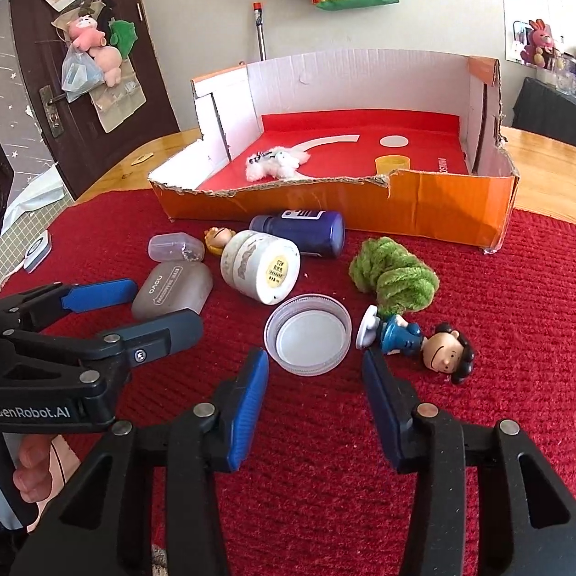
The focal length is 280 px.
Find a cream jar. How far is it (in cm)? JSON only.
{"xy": [260, 266], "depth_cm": 13.4}
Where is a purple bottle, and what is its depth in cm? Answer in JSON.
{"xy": [306, 229], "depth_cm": 15.9}
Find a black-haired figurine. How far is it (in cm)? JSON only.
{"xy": [426, 347], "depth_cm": 11.0}
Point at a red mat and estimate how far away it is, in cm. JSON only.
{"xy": [545, 358], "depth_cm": 10.5}
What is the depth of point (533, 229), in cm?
16.4
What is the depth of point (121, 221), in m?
0.270
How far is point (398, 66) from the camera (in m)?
0.240
